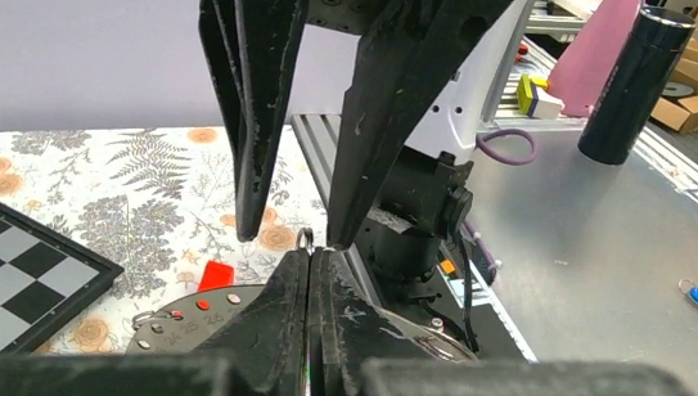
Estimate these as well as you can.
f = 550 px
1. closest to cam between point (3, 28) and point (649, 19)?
Point (3, 28)
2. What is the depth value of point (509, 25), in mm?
424 millimetres
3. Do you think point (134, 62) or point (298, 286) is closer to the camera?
Point (298, 286)
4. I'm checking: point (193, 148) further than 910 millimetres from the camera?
No
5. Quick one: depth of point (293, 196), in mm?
640 millimetres
